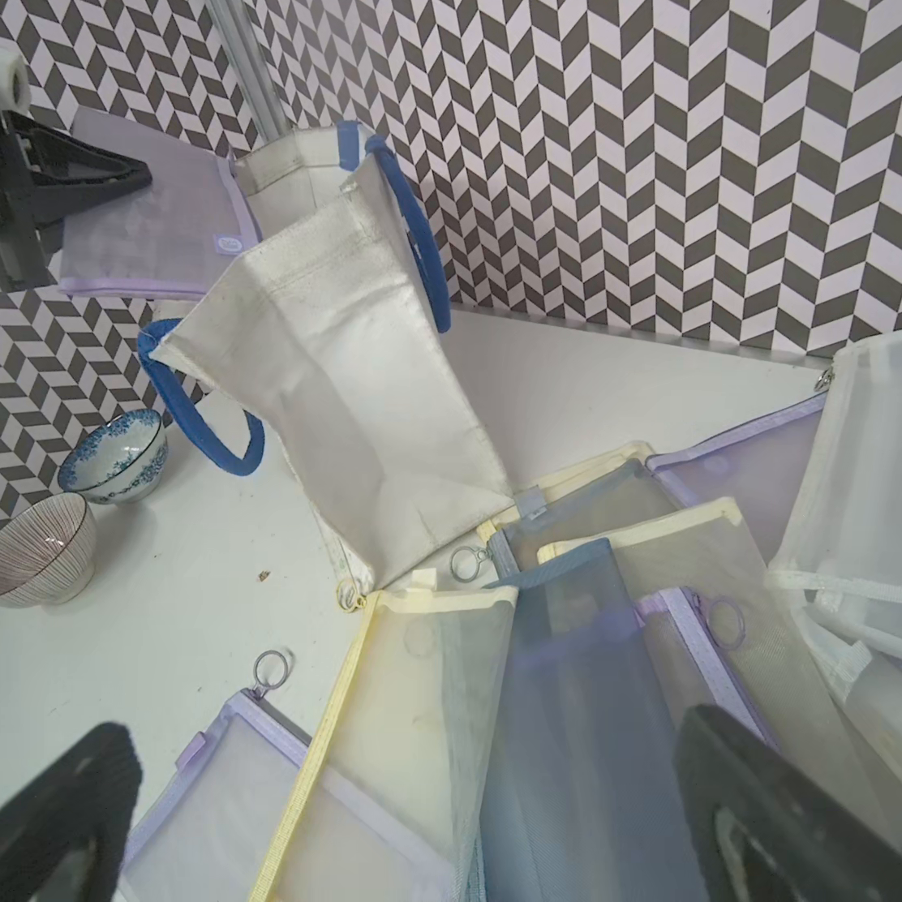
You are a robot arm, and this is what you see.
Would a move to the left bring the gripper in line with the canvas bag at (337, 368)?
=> Yep.
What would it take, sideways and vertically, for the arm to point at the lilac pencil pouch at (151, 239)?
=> 14.3 cm to the left; 4.0 cm up.
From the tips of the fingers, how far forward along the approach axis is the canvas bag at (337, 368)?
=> Approx. 25.1 cm.
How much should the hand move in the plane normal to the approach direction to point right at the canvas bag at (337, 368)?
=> 2.4 cm to the left; 2.5 cm down.
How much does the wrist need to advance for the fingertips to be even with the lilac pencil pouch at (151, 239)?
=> Approx. 29.3 cm.
